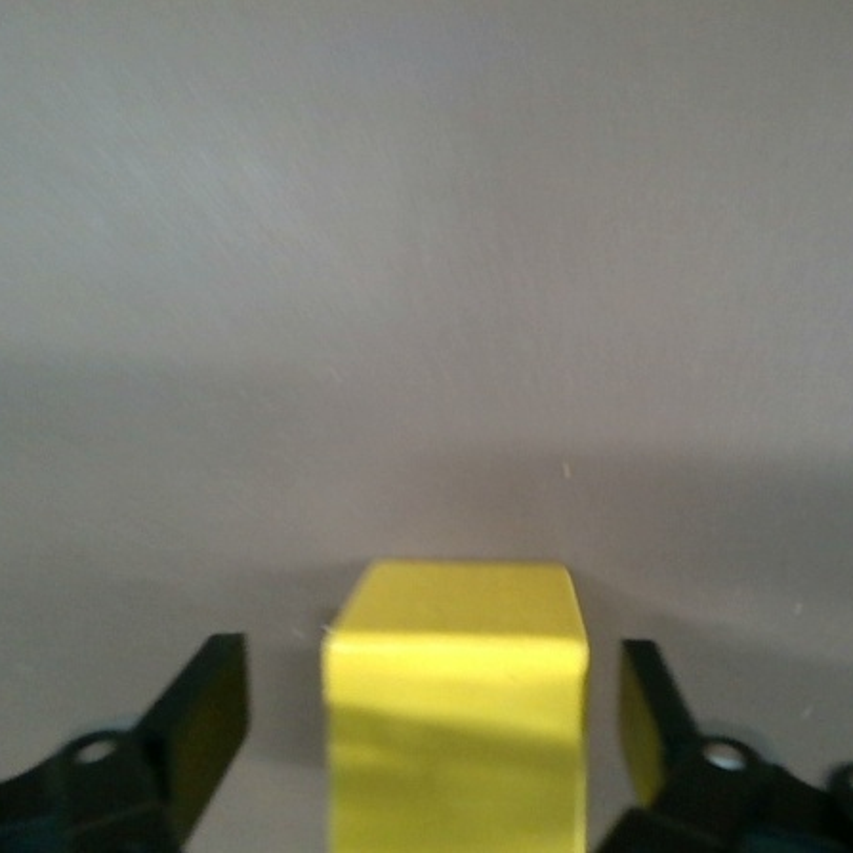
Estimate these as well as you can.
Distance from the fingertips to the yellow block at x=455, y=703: 1 inch.
